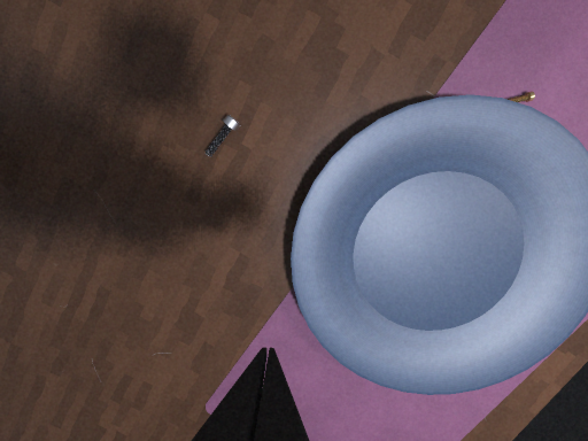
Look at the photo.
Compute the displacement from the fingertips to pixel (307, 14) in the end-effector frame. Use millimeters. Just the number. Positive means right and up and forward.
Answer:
(17, 164, 117)
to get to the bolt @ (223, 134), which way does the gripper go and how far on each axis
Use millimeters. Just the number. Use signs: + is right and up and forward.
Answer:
(-41, 87, 109)
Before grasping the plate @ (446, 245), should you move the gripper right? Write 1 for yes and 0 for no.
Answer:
1
